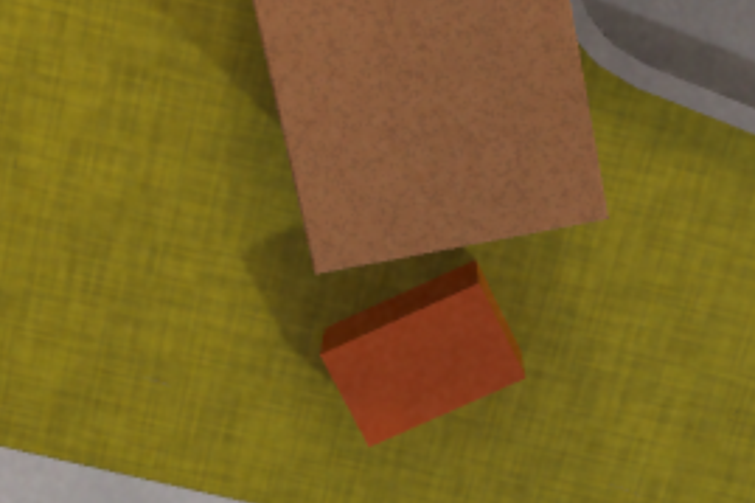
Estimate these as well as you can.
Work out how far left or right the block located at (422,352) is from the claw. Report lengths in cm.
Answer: 2.2 cm right
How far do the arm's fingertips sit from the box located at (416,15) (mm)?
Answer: 246 mm
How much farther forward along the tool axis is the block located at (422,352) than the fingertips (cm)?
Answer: 31.7 cm
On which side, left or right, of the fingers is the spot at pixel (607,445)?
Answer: right
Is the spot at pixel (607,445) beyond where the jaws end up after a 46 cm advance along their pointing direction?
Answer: no
